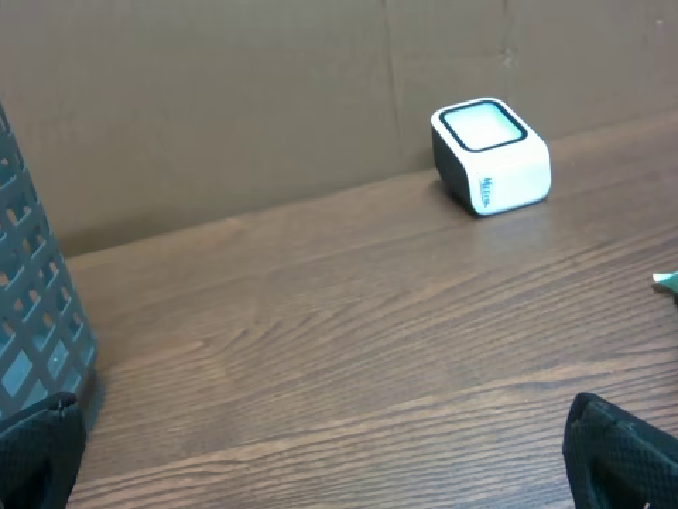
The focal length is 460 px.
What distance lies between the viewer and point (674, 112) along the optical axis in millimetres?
629

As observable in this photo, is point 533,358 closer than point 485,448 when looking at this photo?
No

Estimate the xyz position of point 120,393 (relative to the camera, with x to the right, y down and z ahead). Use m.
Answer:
(-0.175, 0.111, 0.357)

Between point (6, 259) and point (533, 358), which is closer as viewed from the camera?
point (6, 259)

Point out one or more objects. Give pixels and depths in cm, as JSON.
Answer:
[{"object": "scanner", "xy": [492, 157], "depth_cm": 46.8}]

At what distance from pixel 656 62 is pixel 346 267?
1.655ft

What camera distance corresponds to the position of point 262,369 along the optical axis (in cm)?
35.1

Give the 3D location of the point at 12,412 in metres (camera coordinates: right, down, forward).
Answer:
(-0.172, 0.083, 0.231)

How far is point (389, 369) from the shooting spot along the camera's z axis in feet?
1.076

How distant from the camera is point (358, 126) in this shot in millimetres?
598

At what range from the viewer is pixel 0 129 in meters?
0.264

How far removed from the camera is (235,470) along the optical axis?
0.279 metres

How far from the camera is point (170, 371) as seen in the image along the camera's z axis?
369 millimetres

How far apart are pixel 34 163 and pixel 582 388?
64.1 cm

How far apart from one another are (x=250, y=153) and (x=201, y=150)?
0.209ft

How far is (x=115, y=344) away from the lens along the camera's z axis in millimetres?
417

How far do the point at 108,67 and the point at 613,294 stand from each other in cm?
56.8

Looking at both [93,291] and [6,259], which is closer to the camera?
[6,259]
